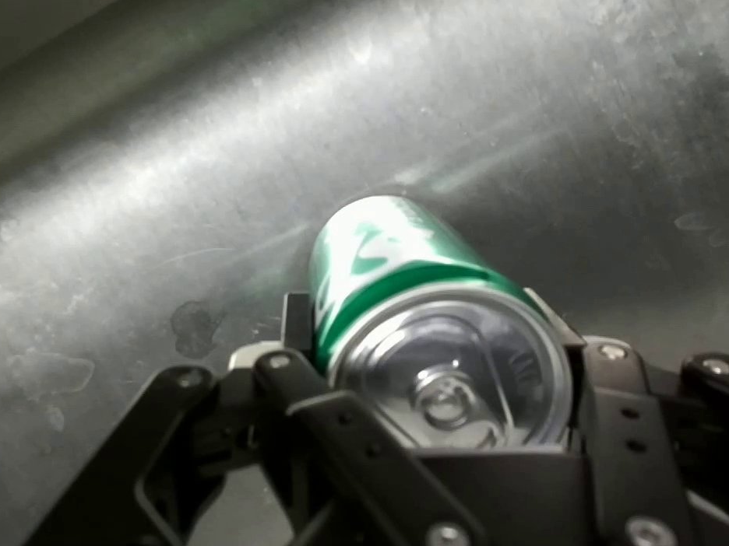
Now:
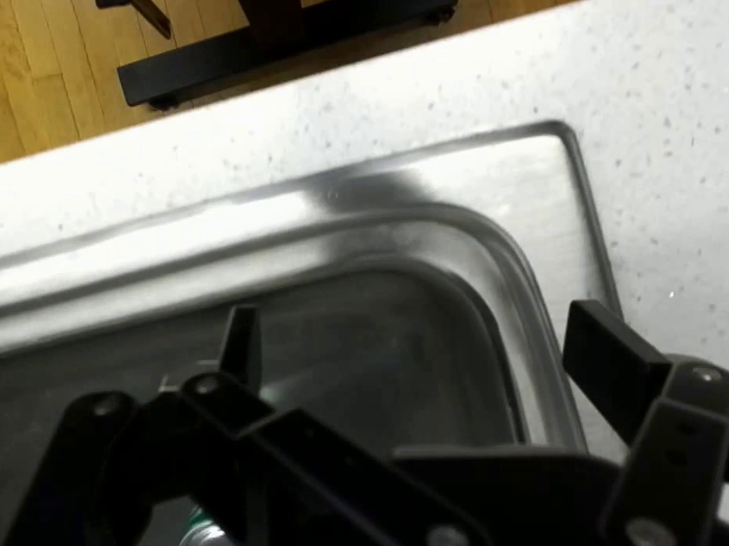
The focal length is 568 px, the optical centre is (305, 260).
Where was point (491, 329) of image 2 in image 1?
out of view
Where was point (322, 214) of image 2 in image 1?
out of view
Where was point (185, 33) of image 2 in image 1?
out of view
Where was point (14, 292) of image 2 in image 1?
out of view
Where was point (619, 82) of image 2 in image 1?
out of view
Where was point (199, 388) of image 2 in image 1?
on the gripper
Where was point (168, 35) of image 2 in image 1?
out of view
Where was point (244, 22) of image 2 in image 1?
out of view
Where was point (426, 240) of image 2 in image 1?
out of view
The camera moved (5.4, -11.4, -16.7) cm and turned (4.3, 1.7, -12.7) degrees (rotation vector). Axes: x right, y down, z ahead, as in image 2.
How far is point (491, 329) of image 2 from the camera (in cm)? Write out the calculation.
Same point in image 1: out of view, so can't triangulate
Depth ≈ 24.8 cm
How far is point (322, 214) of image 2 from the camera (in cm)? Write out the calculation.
Same point in image 1: out of view, so can't triangulate
Depth ≈ 24.1 cm
